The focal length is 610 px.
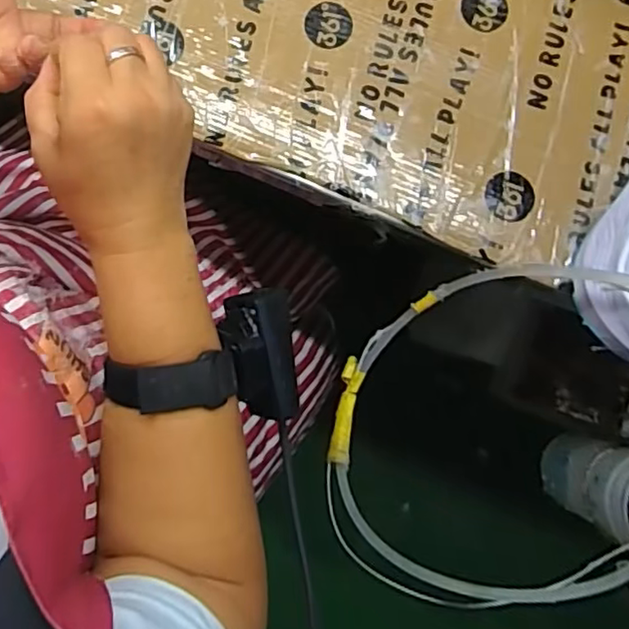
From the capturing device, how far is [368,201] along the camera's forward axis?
1.356 ft

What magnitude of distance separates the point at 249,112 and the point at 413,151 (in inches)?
4.52

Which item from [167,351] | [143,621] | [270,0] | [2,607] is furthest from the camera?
[270,0]

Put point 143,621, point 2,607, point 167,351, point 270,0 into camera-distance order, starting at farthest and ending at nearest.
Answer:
point 270,0 > point 167,351 > point 143,621 > point 2,607

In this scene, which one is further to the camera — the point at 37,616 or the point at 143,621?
the point at 143,621

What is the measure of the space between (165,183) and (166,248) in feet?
0.106

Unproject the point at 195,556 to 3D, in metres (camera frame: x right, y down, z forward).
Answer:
(-0.061, 0.109, 0.312)

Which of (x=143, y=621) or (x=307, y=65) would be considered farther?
(x=307, y=65)

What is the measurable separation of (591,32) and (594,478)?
33.7 centimetres

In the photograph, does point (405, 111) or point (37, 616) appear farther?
point (405, 111)

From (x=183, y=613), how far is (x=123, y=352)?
0.370ft

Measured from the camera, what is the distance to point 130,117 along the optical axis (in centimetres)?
25.3

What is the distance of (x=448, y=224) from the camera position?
422 mm

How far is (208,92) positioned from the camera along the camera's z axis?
1.273 ft

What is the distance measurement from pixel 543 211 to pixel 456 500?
0.792 m

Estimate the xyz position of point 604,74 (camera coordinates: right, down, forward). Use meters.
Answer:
(0.200, -0.175, 0.442)

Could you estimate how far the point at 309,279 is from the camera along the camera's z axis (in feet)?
2.190

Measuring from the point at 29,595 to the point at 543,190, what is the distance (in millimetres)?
383

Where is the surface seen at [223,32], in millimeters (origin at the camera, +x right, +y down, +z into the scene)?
(-64, -199, 391)

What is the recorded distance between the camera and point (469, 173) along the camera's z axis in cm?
42.6

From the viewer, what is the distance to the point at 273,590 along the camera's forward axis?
121.7cm

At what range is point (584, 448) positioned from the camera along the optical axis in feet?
1.931

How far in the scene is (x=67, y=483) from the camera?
248 millimetres
